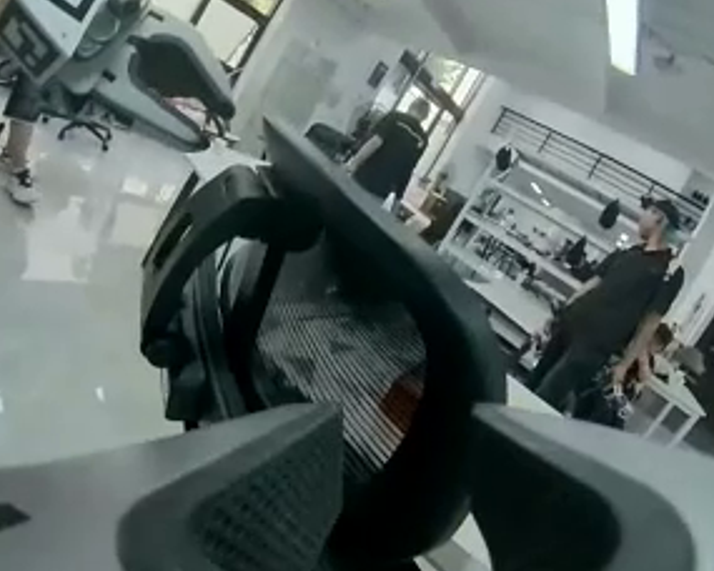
Note to self: check how much farther pixel (309, 6) is from the camera than pixel (219, 96).
398 centimeters.
In terms of depth, which comes first from the camera: pixel (549, 3) or pixel (562, 334)?
Pixel (562, 334).
Measure pixel (219, 96) to pixel (569, 96), straight line.
418 centimeters.
Distance, pixel (309, 6) to pixel (549, 3)?
339 centimeters.
What's the camera depth reading for pixel (569, 96)?
325 centimeters.
Between pixel (241, 41) and pixel (650, 23), which is further from where the shot was taken?
Pixel (241, 41).
